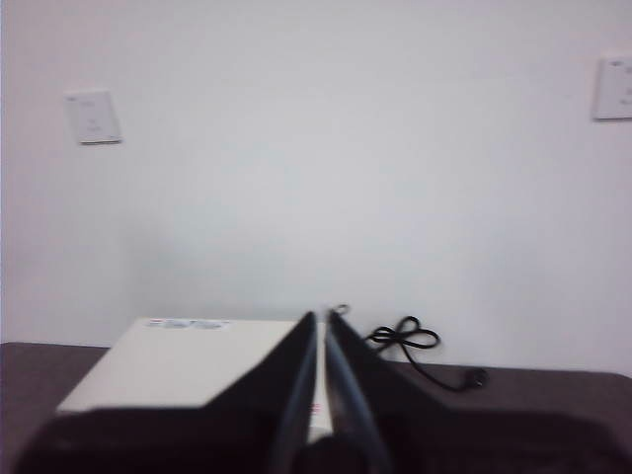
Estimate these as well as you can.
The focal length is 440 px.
[request] In three-dimensional space, how far apart are point (536, 167) and point (422, 247)? Give it in centimetres. Just the number.
[reply] 22.6
[request] So is point (141, 319) further from the camera than 200 centimeters, would you say? (Y/N)
[reply] N
[request] Quick one: depth of point (433, 71)? Give it in centimetres. Just the number.
[reply] 68.1
[request] Work out how far point (289, 43) is from the camera's viewpoint. Give it in centimetres. Just the number.
[reply] 70.0
[request] Guess how far point (178, 449) is from the lens. Give it in centimetres. Just the number.
[reply] 5.2
[request] What's the depth to point (73, 29)? Give it in centimetres. Just the number.
[reply] 74.4
